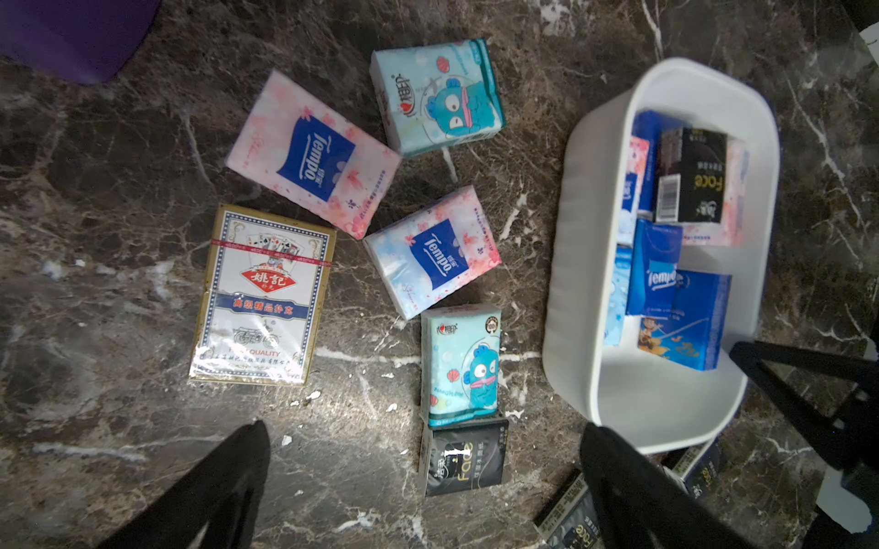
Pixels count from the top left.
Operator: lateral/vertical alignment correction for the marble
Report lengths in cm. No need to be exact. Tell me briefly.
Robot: 16 cm to the left and 5 cm up, roughly.
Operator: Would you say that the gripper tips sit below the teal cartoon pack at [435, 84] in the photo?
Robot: Yes.
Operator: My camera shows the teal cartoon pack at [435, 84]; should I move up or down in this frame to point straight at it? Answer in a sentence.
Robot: Nudge it up.
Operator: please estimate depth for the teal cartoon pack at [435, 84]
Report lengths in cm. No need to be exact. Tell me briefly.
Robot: 18 cm, roughly.
